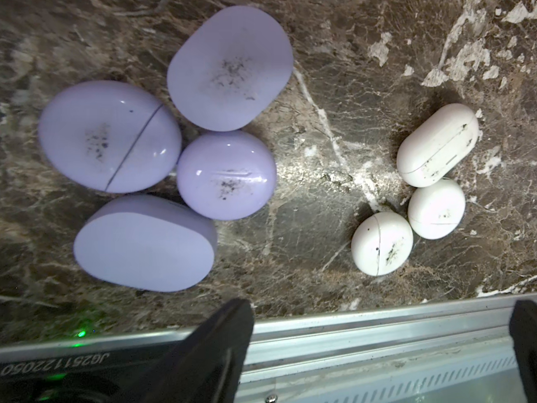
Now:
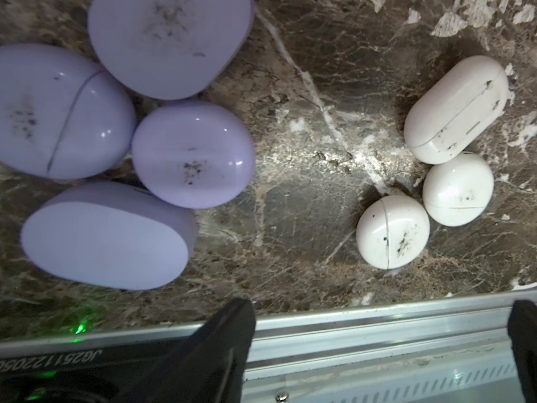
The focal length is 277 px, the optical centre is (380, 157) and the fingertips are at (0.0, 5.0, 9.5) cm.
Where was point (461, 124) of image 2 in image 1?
[443, 156]
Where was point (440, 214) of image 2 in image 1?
[422, 229]
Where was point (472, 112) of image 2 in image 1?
[451, 147]
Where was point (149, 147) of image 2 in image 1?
[194, 168]
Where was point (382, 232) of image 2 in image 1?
[375, 243]
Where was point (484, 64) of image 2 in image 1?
[461, 110]
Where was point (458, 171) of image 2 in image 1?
[437, 193]
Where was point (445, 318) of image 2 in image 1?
[420, 323]
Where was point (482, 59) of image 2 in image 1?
[459, 106]
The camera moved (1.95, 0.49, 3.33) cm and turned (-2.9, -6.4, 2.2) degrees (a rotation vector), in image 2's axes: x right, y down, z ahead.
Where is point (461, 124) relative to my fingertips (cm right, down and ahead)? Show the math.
In image 1: (443, 156)
Lens distortion: small
With the camera's turn undone = (443, 156) rotated by (2.9, 6.4, -2.2) degrees = (476, 139)
Disparity in x = 476 - 461 = 15 px
Pixels from centre = 476 - 380 = 96 px
Depth = (focal length * move right - pixels from centre * move ahead) / disparity = (277 * 1.95 - 96 * 3.33) / 15 = (540.15 - 319.68) / 15 = 220.47 / 15 = 14.7 cm
Right of the camera ~ 4.3 cm
Down from the camera ~ -1.6 cm
Offset = (right, down, depth) - fingertips = (4.3, -1.6, 14.7) - (0.0, 5.0, 9.5) = (4.3, -6.6, 5.2) cm
Would closing now pinch that exact spot? no
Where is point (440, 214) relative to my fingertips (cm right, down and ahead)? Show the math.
In image 1: (422, 229)
Lens distortion: small
With the camera's turn undone = (422, 229) rotated by (2.9, 6.4, -2.2) degrees = (456, 213)
Disparity in x = 456 - 440 = 16 px
Pixels from centre = 456 - 380 = 76 px
Depth = (focal length * move right - pixels from centre * move ahead) / disparity = (277 * 1.95 - 76 * 3.33) / 16 = (540.15 - 253.08) / 16 = 287.07 / 16 = 17.9 cm
Right of the camera ~ 3.9 cm
Down from the camera ~ 3.5 cm
Offset = (right, down, depth) - fingertips = (3.9, 3.5, 17.9) - (0.0, 5.0, 9.5) = (3.9, -1.5, 8.4) cm
Would closing now pinch that exact spot? no
